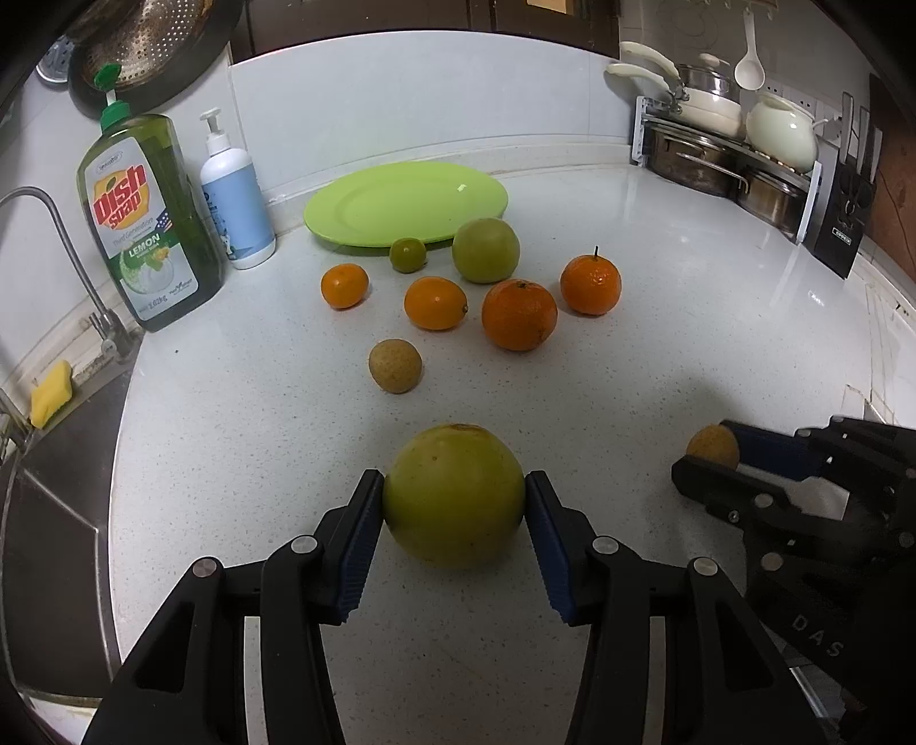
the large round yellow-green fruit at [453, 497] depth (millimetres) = 94
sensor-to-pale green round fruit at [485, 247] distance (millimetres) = 223
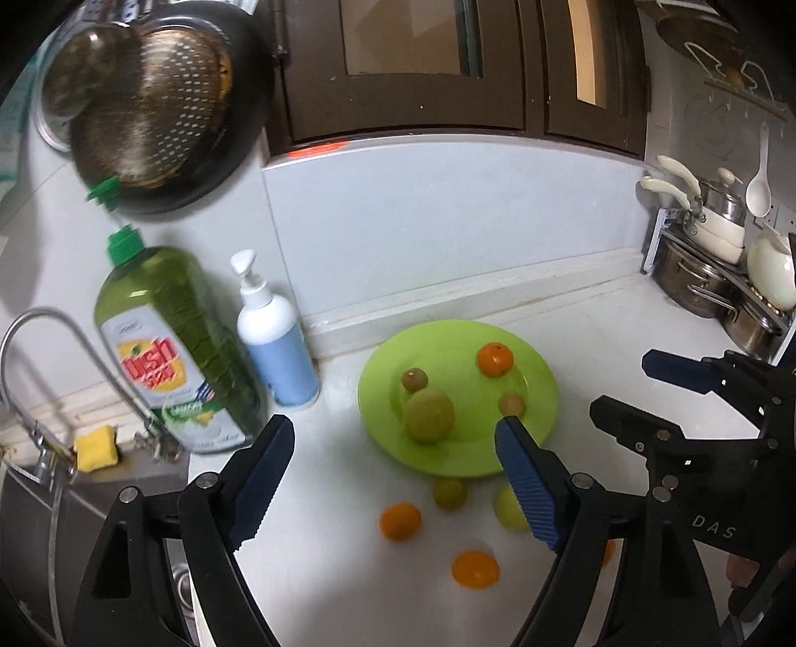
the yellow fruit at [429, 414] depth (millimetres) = 265
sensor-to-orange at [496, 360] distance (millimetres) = 327
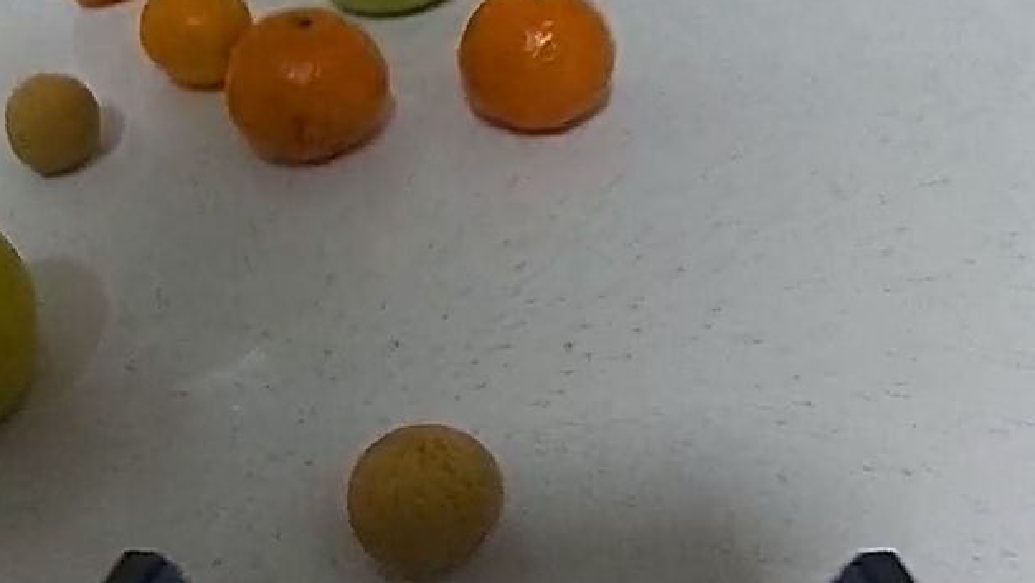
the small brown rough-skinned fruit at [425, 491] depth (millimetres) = 170
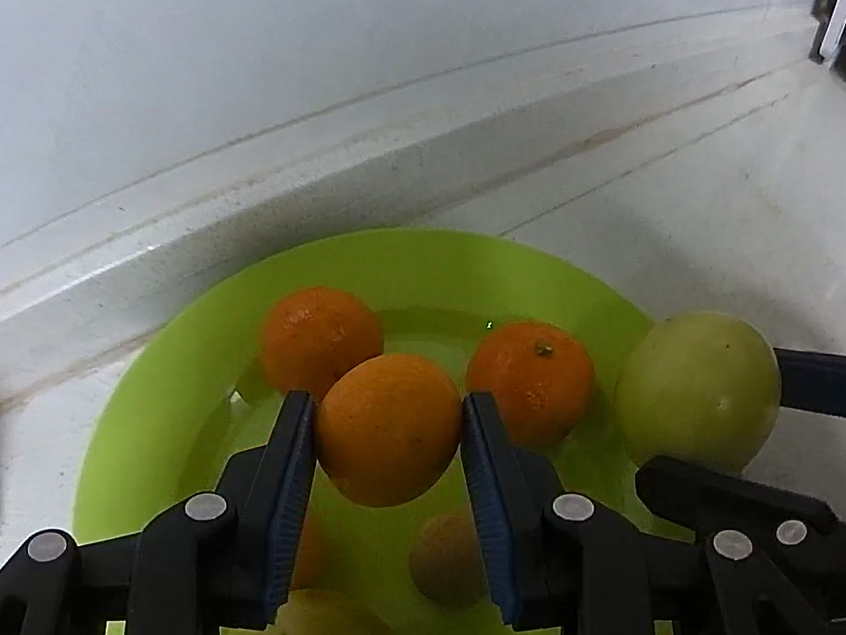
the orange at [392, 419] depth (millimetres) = 103
